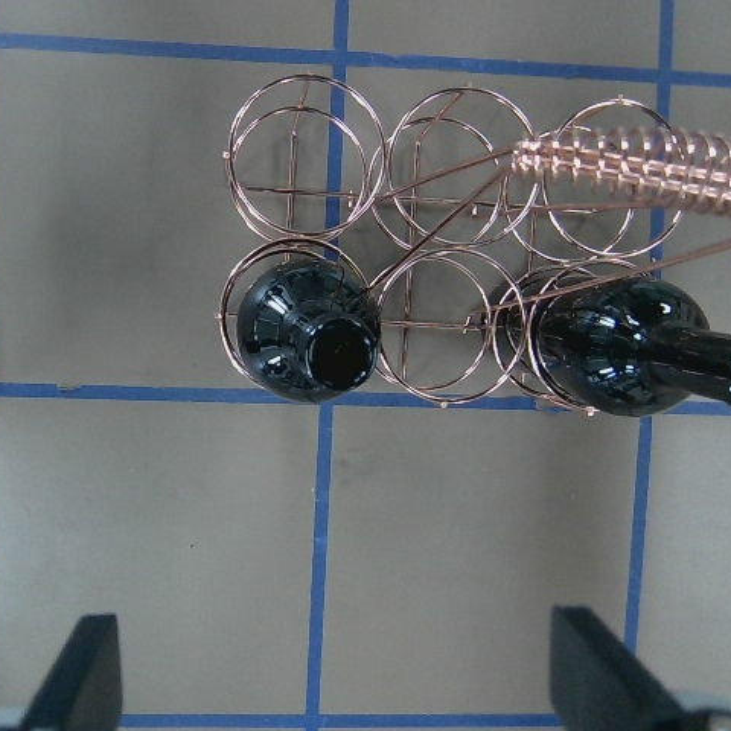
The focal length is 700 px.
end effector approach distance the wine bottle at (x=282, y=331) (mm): 165
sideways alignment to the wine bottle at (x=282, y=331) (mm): left 10
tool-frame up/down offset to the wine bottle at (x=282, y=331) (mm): up 59
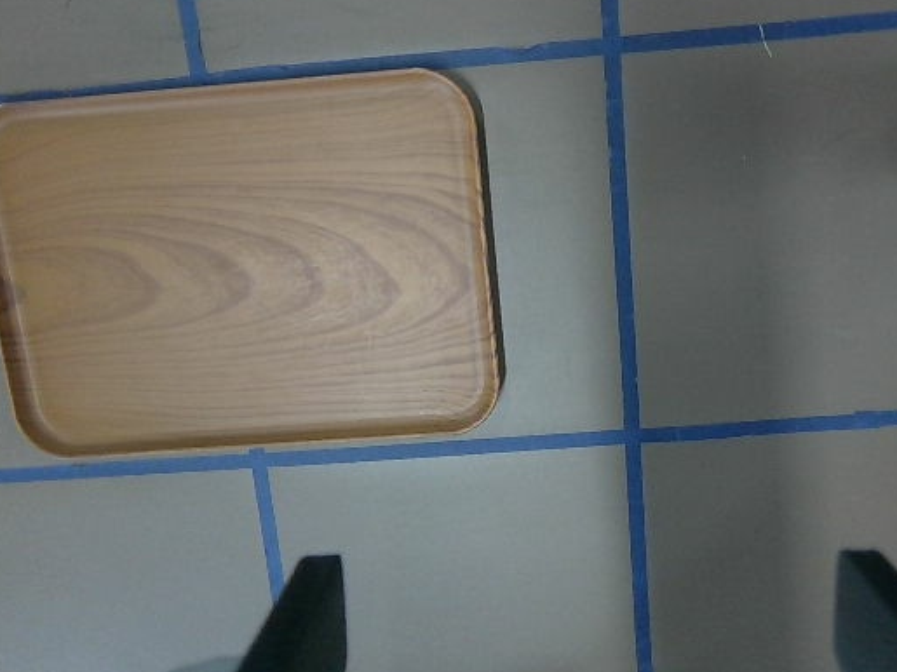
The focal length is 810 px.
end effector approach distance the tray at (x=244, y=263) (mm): 337
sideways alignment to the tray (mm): left 182
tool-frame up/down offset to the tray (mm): up 34
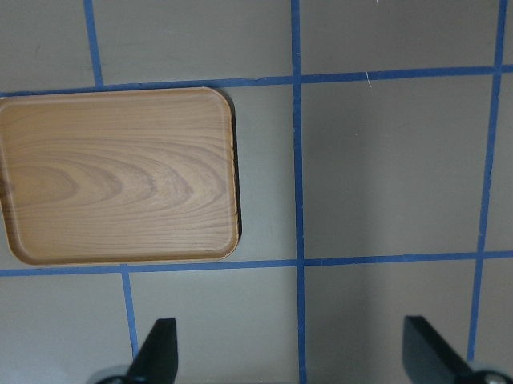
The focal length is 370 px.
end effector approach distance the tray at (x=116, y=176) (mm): 325
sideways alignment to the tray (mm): left 196
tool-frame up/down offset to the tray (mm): up 45
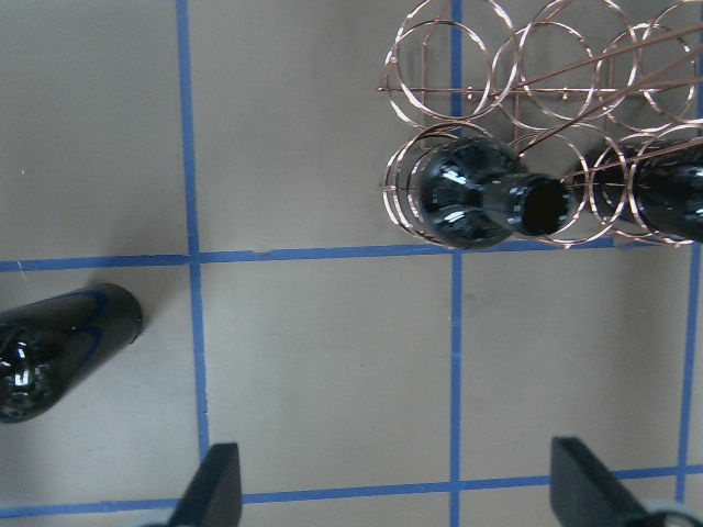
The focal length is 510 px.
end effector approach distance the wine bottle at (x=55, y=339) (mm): 164
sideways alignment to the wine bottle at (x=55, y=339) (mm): left 203
